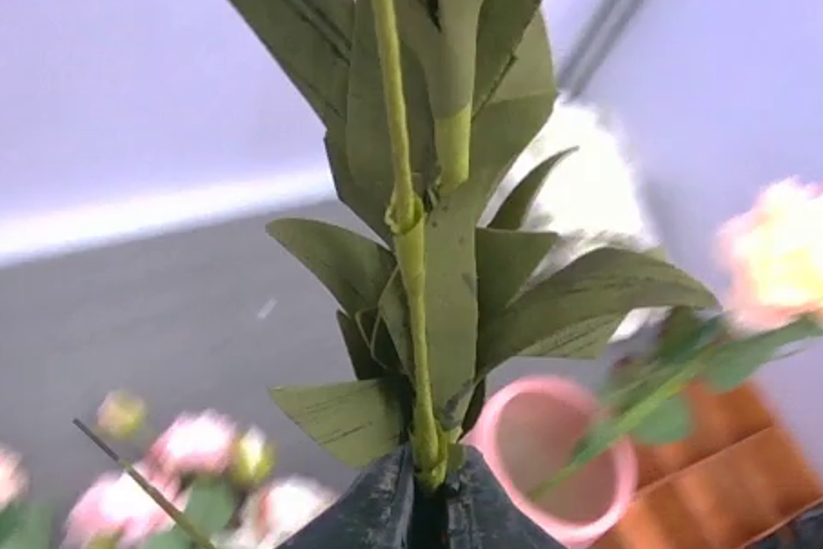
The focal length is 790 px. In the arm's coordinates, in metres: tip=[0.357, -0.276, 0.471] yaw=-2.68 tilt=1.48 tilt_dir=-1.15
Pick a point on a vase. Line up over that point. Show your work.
Vase: at (538, 415)
Spot straight below the gripper: (426, 455)
Gap right in the picture ≈ 0.141 m
Gap up in the picture ≈ 0.147 m
Picture right, in the arm's axes = (cos(yaw), sin(yaw)) = (cos(-2.68), sin(-2.68)) = (-0.895, -0.445)
Picture up, in the arm's axes = (-sin(yaw), cos(yaw)) = (0.445, -0.895)
Move = gap right * picture right + gap up * picture up = 0.141 * (-0.895, -0.445) + 0.147 * (0.445, -0.895) = (-0.061, -0.194) m
New position = tip + move = (0.357, -0.276) + (-0.061, -0.194) = (0.296, -0.470) m
Length of the move = sqrt((-0.061)^2 + (-0.194)^2) = 0.203 m
Lined up before the move (within 0.02 m)? 0.203 >= 0.02, so no
